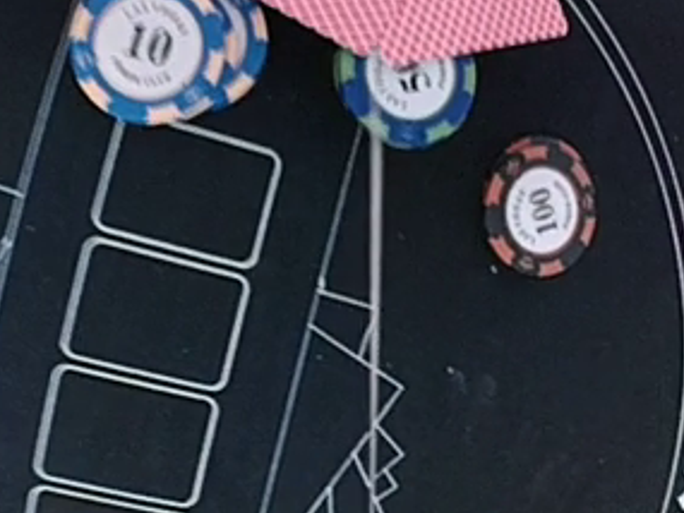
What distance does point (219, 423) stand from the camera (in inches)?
8.93

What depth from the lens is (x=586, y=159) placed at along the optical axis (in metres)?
0.259

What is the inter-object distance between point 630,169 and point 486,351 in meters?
0.080

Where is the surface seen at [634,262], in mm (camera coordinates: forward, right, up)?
(268, 99, -3)

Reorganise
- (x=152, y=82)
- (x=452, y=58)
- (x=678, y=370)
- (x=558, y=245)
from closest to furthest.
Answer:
(x=152, y=82)
(x=452, y=58)
(x=558, y=245)
(x=678, y=370)

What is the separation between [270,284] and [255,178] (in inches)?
1.16

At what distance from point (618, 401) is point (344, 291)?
0.107m

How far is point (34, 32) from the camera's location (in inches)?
8.01

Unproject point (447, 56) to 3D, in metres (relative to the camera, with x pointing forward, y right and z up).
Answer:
(0.219, 0.029, 0.055)

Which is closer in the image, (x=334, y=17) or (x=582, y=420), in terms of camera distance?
(x=334, y=17)

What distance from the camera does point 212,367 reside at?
8.88 inches

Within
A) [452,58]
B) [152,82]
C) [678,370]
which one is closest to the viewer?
[152,82]

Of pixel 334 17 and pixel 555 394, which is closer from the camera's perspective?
pixel 334 17

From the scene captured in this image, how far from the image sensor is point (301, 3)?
20.9 cm

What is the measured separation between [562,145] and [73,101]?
0.148 m

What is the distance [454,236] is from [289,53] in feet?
0.240

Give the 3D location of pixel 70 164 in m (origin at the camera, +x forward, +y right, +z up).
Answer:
(0.209, -0.072, 0.024)

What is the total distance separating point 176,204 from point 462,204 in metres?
0.085

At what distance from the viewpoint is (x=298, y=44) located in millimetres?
226

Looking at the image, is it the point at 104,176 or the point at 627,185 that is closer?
the point at 104,176

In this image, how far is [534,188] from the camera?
0.805 feet

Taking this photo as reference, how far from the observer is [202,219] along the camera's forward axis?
0.222m

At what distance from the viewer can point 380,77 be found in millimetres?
217
